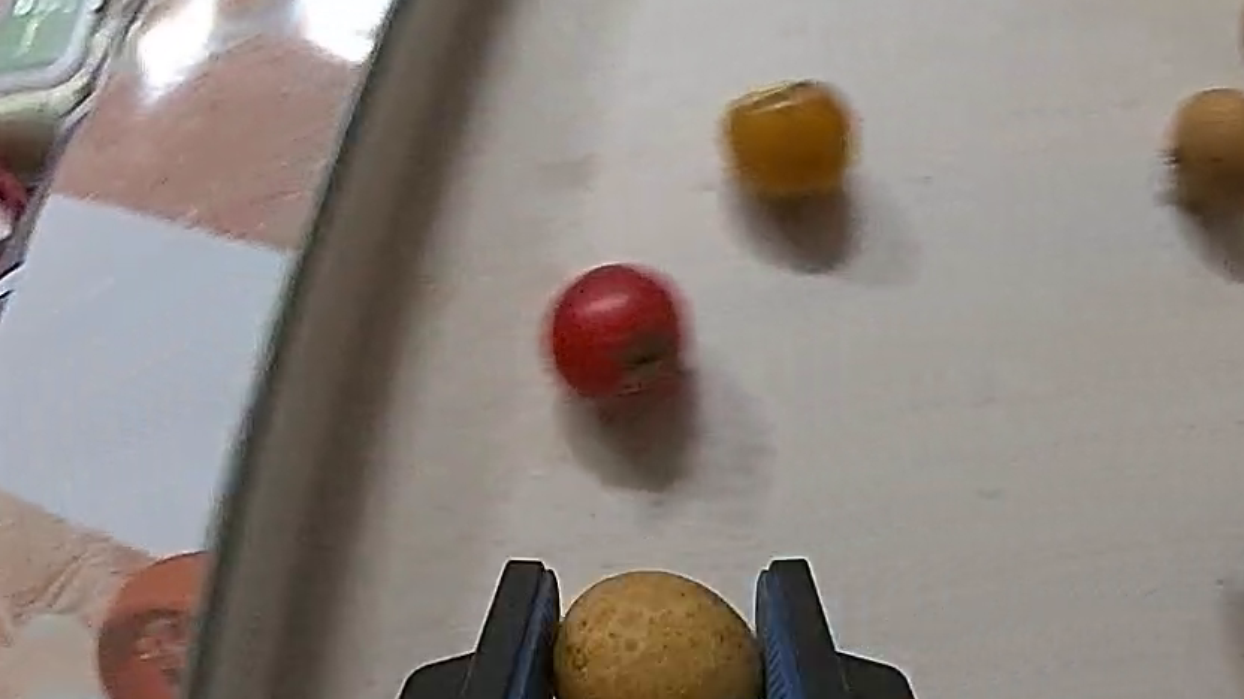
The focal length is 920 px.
<question>Scanning this photo from bottom to top, which of the round tan fruit at column 658, row 672 or the red tomato at column 621, row 329 do you reach last?</question>
<answer>The red tomato.</answer>
<question>For an observer way out past the round tan fruit at column 658, row 672 and the yellow tomato at column 788, row 139, facing the camera, which would be the foreground object, the round tan fruit at column 658, row 672 or the yellow tomato at column 788, row 139?</question>
<answer>The yellow tomato.</answer>
